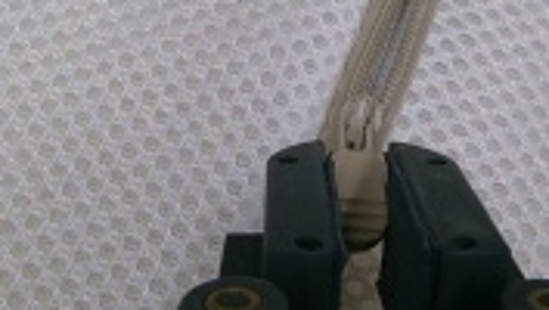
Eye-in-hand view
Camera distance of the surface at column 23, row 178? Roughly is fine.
120 millimetres.

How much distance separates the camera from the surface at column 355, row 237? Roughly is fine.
101 millimetres.

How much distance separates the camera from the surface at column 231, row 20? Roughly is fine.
133 millimetres.

